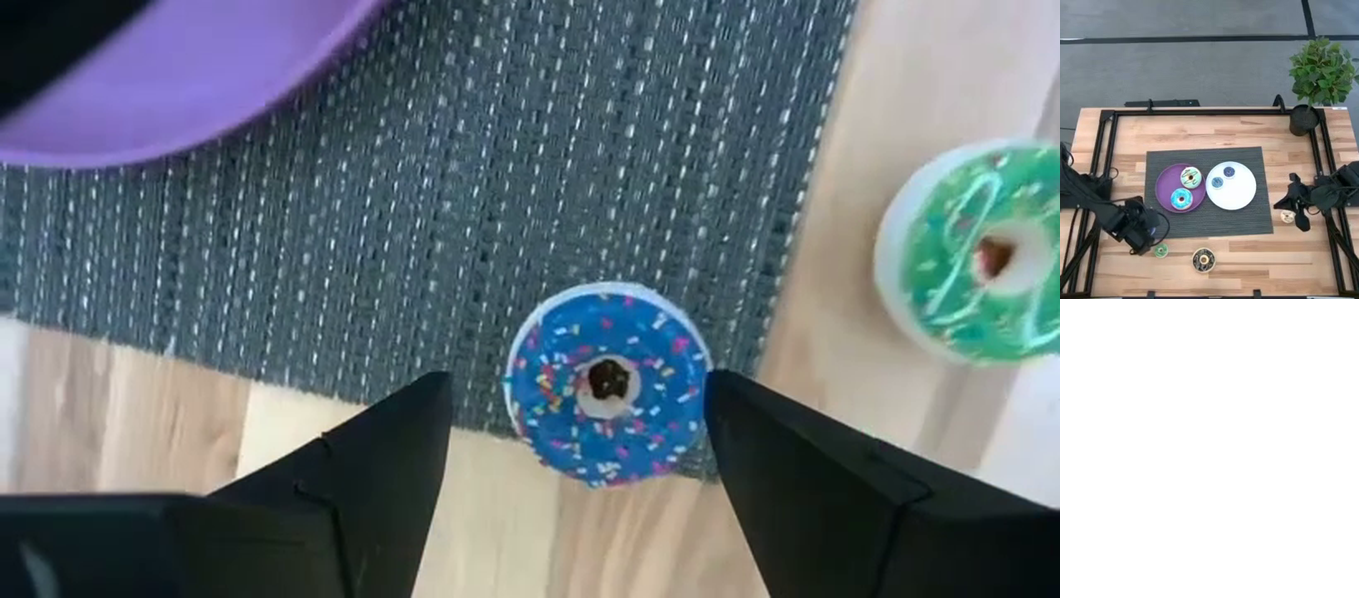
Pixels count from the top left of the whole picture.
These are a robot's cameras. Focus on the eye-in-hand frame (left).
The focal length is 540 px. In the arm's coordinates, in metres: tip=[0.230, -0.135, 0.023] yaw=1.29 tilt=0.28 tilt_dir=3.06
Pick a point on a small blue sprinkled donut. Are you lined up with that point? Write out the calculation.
Small blue sprinkled donut: at (609, 380)
Where the gripper would land: (583, 393)
Gap right in the picture ≈ 0.005 m
Gap up in the picture ≈ 0.003 m
Picture right, in the arm's axes = (cos(yaw), sin(yaw)) = (cos(1.29), sin(1.29)) = (0.277, 0.961)
Picture up, in the arm's axes = (-sin(yaw), cos(yaw)) = (-0.961, 0.277)
Move = gap right × picture right + gap up × picture up = 0.005 × (0.277, 0.961) + 0.003 × (-0.961, 0.277) = (-0.001, 0.006) m
Target = tip + move = (0.230, -0.135) + (-0.001, 0.006) = (0.229, -0.129) m
Distance to move = √((-0.001)² + 0.006²) = 0.006 m
Lined up (within 0.02 m)? 0.006 < 0.02, so yes
